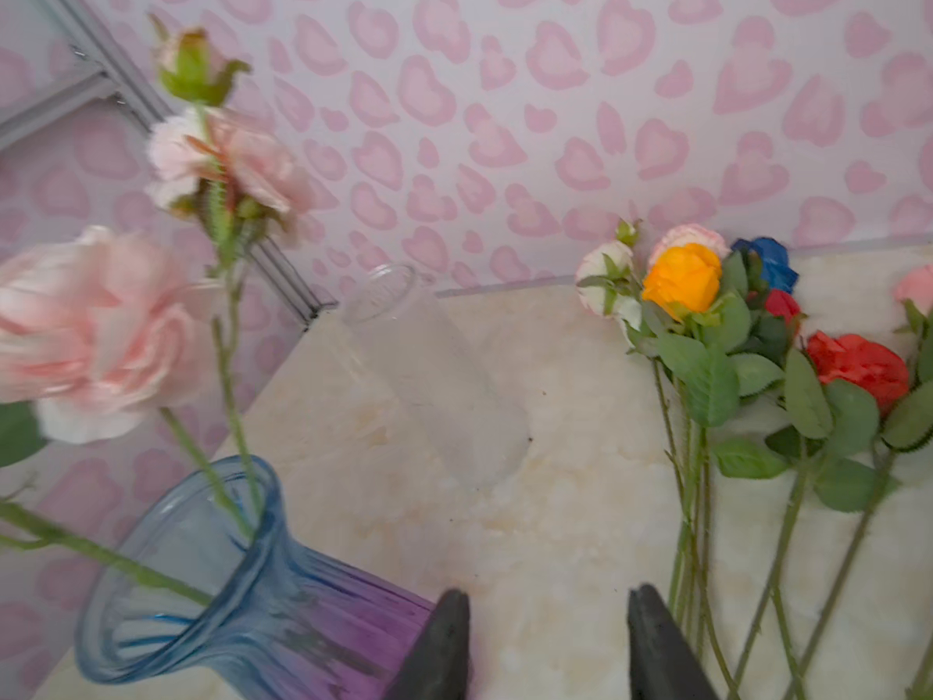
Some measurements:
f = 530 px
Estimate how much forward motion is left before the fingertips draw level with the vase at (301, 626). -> 0.110 meters
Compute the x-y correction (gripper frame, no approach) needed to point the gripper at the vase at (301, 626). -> 0.120 meters left, 0.162 meters down
